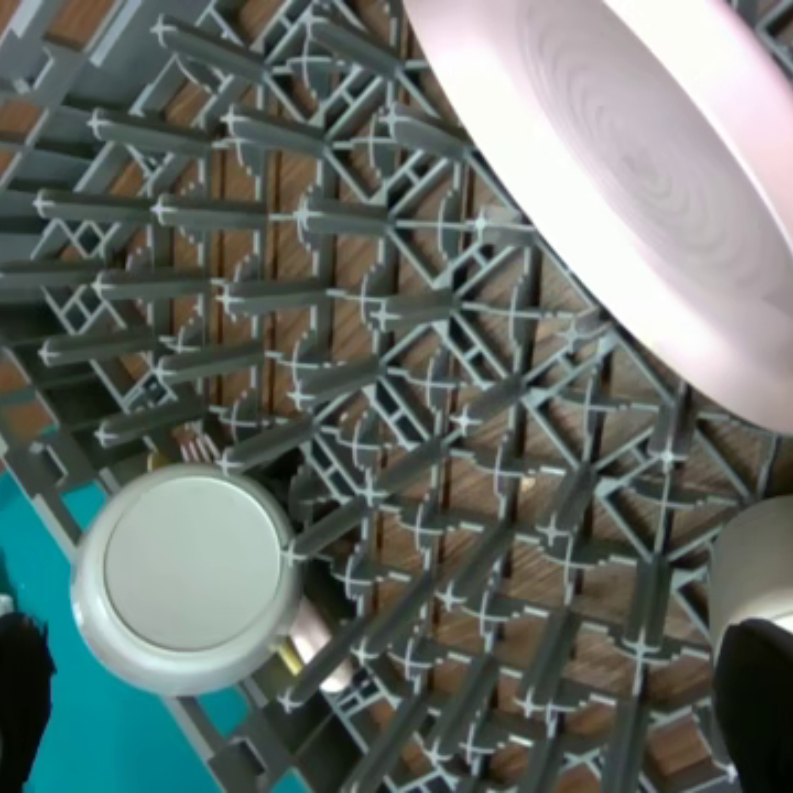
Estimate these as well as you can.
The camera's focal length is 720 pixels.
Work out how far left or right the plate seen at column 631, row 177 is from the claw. 0.098 m right
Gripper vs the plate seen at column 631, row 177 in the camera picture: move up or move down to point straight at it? up
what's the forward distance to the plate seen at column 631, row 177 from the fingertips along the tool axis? 0.225 m
